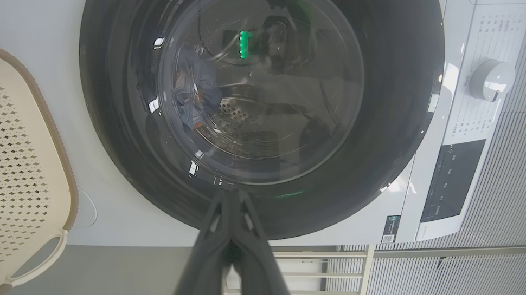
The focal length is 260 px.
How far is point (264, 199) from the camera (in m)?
0.414
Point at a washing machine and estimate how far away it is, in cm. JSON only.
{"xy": [290, 81], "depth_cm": 37.4}
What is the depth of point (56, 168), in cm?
42.0
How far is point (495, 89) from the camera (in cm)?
35.4
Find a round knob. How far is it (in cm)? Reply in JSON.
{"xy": [492, 78], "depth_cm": 35.0}
